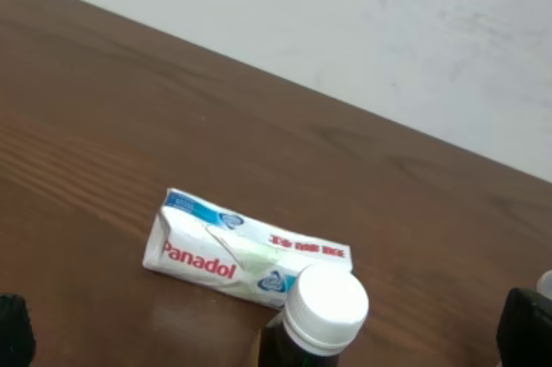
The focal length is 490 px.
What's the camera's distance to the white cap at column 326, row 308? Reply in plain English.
18.3 cm or so.
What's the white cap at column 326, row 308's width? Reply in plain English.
I'd put it at 2.8 cm.
